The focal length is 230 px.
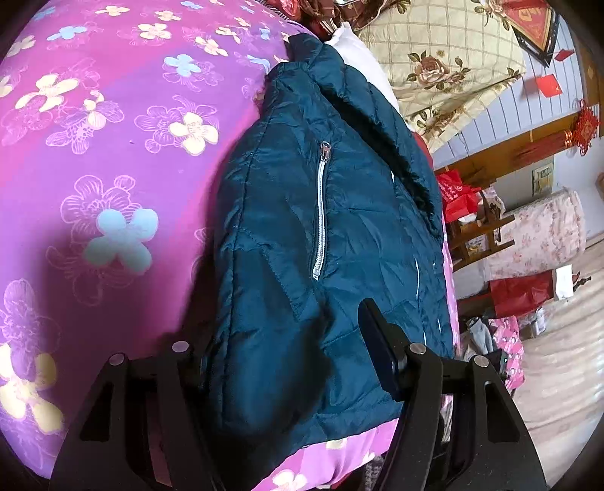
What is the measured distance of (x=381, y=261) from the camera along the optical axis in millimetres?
207

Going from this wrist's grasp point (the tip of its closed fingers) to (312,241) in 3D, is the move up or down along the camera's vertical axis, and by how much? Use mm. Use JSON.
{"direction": "up", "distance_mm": 38}

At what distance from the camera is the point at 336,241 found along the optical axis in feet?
0.560

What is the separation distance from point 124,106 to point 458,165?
5.776 ft

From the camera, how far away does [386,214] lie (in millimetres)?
250

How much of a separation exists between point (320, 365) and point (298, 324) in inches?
1.06

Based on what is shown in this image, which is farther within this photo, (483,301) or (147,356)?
(483,301)

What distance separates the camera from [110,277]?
0.080 metres

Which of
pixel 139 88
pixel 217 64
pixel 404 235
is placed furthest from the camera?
pixel 404 235

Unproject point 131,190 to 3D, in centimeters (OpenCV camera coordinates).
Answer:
(-8.8, -2.9, 9.6)

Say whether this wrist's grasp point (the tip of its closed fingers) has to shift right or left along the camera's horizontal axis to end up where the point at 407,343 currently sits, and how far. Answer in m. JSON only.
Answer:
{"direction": "right", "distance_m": 0.043}

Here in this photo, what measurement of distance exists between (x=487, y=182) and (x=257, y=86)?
1762 millimetres

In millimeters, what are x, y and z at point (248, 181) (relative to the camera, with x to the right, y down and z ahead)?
(-28, -37, 125)

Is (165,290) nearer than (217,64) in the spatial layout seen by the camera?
Yes

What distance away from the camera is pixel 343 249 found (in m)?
0.172

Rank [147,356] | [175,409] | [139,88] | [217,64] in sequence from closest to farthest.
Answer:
[175,409] < [147,356] < [139,88] < [217,64]

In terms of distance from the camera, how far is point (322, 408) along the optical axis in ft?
0.359

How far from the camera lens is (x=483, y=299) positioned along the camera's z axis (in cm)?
144.0

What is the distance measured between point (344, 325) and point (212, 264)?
8.8 cm

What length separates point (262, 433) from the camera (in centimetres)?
7.2

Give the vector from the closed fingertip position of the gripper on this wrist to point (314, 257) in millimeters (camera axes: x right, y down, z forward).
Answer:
(10, -28, 17)

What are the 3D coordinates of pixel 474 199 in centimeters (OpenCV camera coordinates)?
(114.1, -30.8, 117.3)

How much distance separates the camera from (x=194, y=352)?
0.074 meters

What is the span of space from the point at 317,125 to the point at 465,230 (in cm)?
148.8

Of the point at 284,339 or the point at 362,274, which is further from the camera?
the point at 362,274

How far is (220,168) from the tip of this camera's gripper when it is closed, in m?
0.104

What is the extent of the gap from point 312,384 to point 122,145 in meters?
0.168
